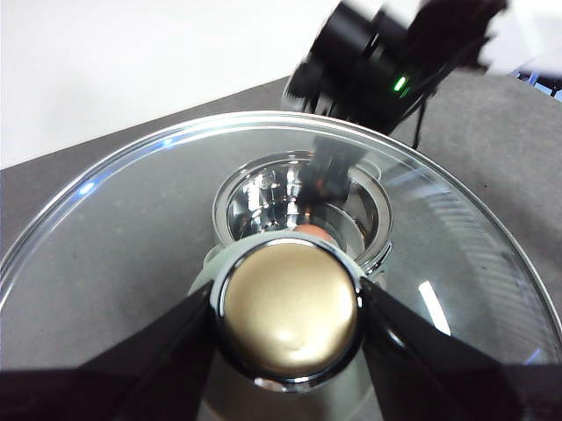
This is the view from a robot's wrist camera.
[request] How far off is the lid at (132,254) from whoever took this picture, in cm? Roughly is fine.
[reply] 62
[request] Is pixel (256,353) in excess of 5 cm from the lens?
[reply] Yes.
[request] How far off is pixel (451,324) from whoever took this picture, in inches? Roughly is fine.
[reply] 22
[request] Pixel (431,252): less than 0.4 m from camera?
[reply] No.
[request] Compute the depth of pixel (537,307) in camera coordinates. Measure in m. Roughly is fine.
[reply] 0.18
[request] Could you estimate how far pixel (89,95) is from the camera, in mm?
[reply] 752
